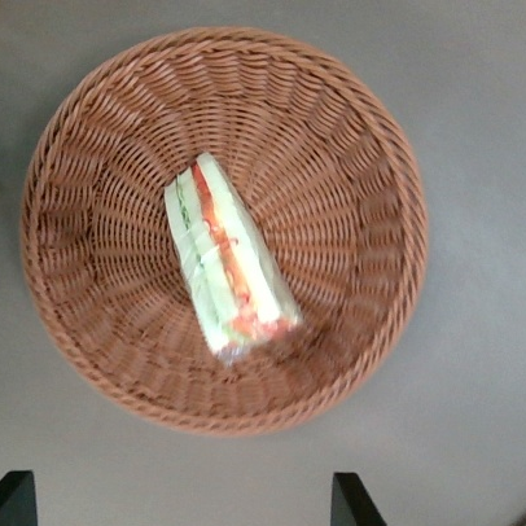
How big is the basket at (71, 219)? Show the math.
Actual size: about 29.0 cm
Edge pixels: (224, 27), (224, 433)
Size in pixels = 433 - 27 = 406 px
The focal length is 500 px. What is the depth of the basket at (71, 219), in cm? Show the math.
Distance = focal length * actual size / size in pixels = 500 * 29.0 / 406 = 35.7 cm
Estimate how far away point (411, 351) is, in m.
0.43
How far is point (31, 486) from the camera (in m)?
0.15
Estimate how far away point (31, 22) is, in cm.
38.1
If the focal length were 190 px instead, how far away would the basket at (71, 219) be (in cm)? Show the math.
Distance = focal length * actual size / size in pixels = 190 * 29.0 / 406 = 13.6 cm
